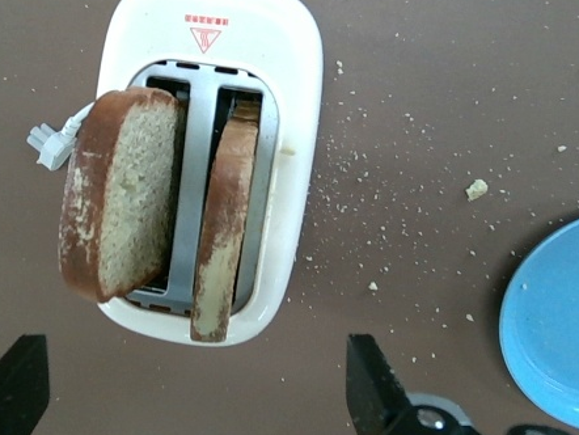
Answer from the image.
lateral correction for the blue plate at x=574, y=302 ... right
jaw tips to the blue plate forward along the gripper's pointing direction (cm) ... 26
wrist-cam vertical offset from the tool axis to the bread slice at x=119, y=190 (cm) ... 4 up
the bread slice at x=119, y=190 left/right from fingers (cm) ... 4 to the left
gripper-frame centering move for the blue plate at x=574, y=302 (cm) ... 30 to the right / 9 down
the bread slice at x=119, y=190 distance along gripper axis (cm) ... 7
